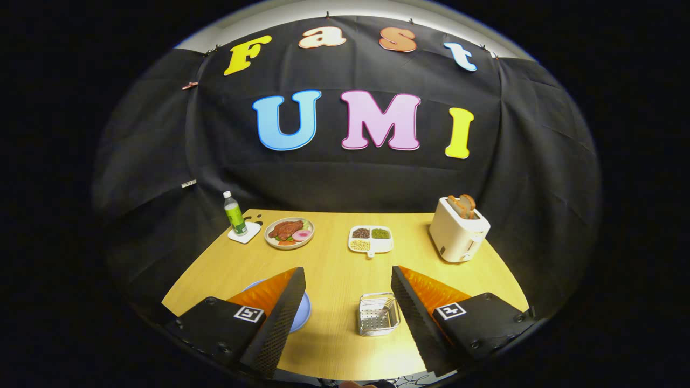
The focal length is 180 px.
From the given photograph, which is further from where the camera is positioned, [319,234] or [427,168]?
[427,168]

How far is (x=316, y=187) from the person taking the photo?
2.821ft

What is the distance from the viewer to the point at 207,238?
837mm

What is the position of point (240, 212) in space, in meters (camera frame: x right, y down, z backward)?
(-0.454, 0.051, -0.634)

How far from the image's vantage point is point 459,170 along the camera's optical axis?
2.693 ft

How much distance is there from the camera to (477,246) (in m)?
0.43

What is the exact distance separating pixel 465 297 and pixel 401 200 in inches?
33.35

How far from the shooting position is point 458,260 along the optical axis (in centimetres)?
46.3

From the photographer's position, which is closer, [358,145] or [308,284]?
[308,284]

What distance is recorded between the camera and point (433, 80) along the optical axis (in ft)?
1.97

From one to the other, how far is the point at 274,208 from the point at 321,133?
52.6cm

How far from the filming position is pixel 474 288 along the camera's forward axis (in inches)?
14.02

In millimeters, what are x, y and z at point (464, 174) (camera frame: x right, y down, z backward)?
(644, -170, -832)

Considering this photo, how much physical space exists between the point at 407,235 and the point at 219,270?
723 mm

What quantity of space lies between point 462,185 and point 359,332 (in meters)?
0.96

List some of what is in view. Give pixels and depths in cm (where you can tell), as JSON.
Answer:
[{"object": "wire cutlery holder", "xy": [379, 313]}, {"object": "blue plate", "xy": [302, 312], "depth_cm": 33.2}, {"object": "table", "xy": [334, 269], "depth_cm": 49.5}]

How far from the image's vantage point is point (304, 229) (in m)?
0.69

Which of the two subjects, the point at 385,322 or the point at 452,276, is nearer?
the point at 385,322
